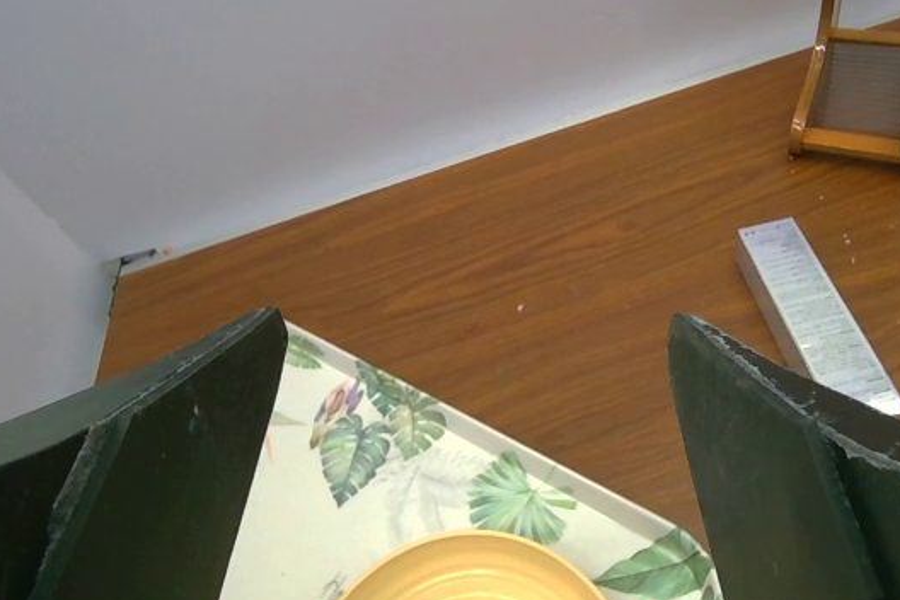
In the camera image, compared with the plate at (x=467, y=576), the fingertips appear higher.
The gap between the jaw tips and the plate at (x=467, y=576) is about 31cm.
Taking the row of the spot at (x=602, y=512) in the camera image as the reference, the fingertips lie above it.
